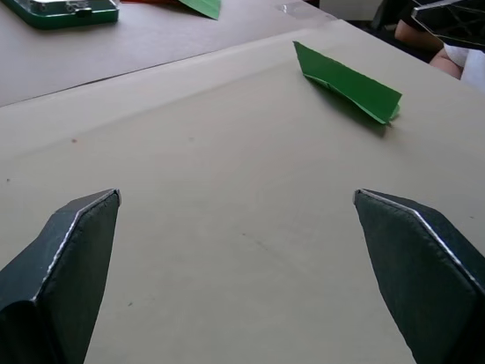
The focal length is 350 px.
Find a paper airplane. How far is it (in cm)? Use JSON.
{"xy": [349, 84], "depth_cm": 37.4}
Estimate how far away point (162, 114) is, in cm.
30.6
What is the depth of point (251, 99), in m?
0.356
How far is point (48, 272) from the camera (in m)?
0.061
